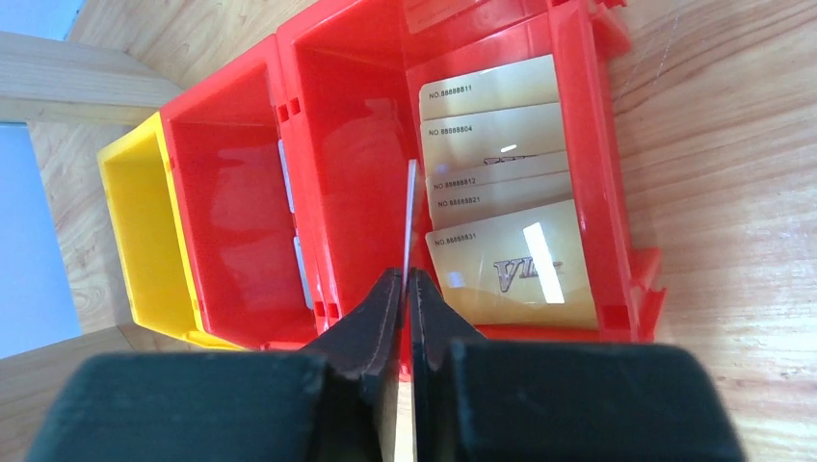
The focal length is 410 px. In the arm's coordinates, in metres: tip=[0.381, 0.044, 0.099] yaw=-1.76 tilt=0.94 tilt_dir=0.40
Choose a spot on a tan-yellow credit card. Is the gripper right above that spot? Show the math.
Tan-yellow credit card: pixel (509, 257)
Going straight down, the gripper lands at: (473, 250)
Gap right in the picture ≈ 0.018 m
Gap up in the picture ≈ -0.002 m
Picture right, in the arm's axes = (cos(yaw), sin(yaw)) = (cos(-1.76), sin(-1.76)) = (-0.188, -0.982)
Picture up, in the arm's axes = (-sin(yaw), cos(yaw)) = (0.982, -0.188)
Move = gap right × picture right + gap up × picture up = 0.018 × (-0.188, -0.982) + (-0.002) × (0.982, -0.188) = (-0.005, -0.017) m
Goal = tip + move = (0.381, 0.044) + (-0.005, -0.017) = (0.376, 0.027) m
Distance to move = √((-0.005)² + (-0.017)²) = 0.018 m
Lined up (within 0.02 m)? 0.018 < 0.02, so yes
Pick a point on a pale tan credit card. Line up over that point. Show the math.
Pale tan credit card: pixel (484, 139)
Going straight down, the gripper lands at: (473, 250)
Gap right in the picture ≈ 0.001 m
Gap up in the picture ≈ 0.053 m
Picture right, in the arm's axes = (cos(yaw), sin(yaw)) = (cos(-1.76), sin(-1.76)) = (-0.188, -0.982)
Picture up, in the arm's axes = (-sin(yaw), cos(yaw)) = (0.982, -0.188)
Move = gap right × picture right + gap up × picture up = 0.001 × (-0.188, -0.982) + 0.053 × (0.982, -0.188) = (0.052, -0.011) m
Goal = tip + move = (0.381, 0.044) + (0.052, -0.011) = (0.433, 0.033) m
Distance to move = √(0.052² + (-0.011)²) = 0.053 m
Lined up before moving (within 0.02 m)? 0.053 ≥ 0.02, so no
